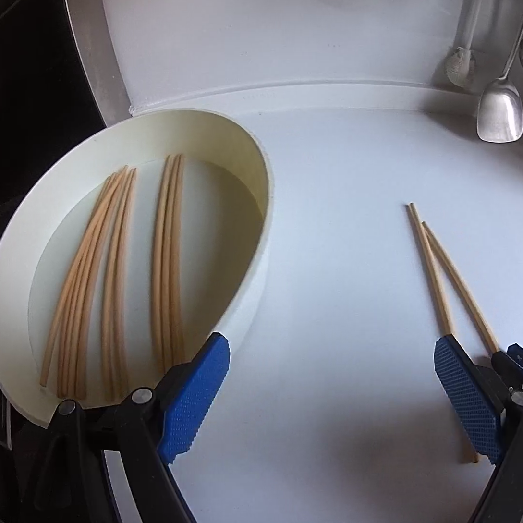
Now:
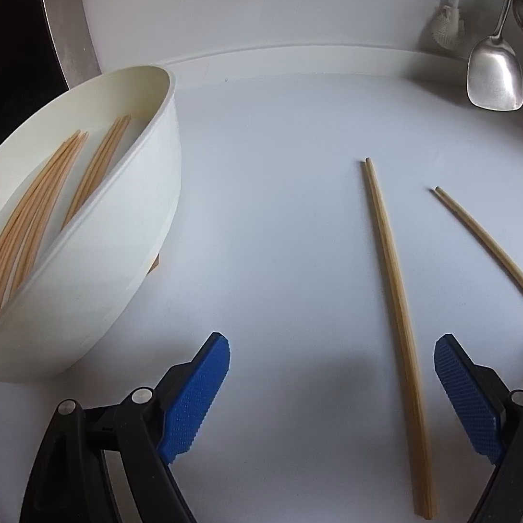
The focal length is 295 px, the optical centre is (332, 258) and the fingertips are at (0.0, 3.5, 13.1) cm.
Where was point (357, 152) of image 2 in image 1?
[393, 194]
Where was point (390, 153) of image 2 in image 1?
[416, 190]
